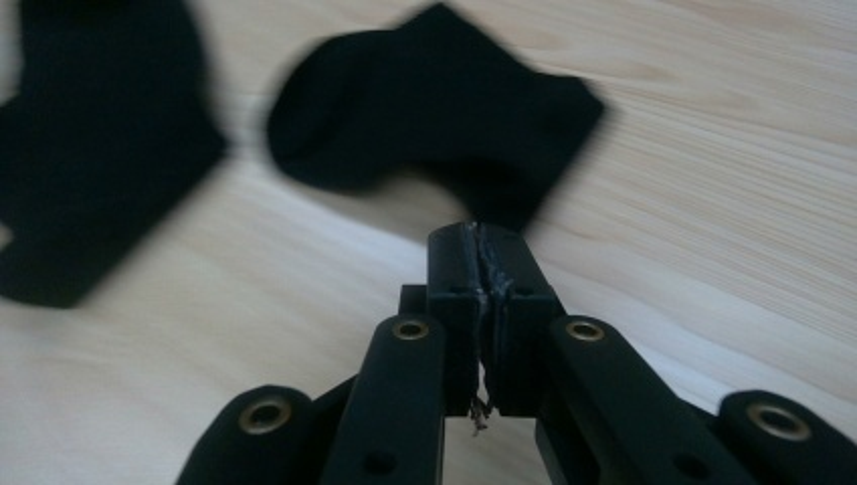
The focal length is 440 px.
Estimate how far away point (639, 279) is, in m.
0.151
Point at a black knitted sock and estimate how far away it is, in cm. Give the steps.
Position in the image: (415, 95)
Edges: (309, 58), (548, 189)
Size in the image = sqrt((548 - 309)^2 + (189 - 58)^2) = 273 px
Actual size: about 11.2 cm
Distance = focal length * actual size / size in the image = 440 * 11.2 / 273 = 18.1 cm
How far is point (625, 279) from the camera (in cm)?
15.2
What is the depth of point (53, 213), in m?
0.166
